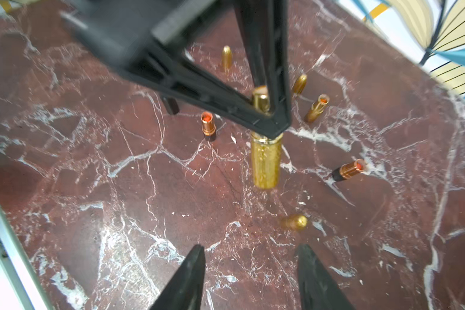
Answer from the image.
How far must the jaws travel forward to reach the level of the smooth domed cap at x=294, y=221?
(1) 22.2 cm
(2) 6.2 cm
(3) 11.8 cm
(4) 42.0 cm
3
How much lateral travel brings the tool tip in line with the smooth domed cap at x=294, y=221?
(1) 5.3 cm to the left
(2) 5.3 cm to the right
2
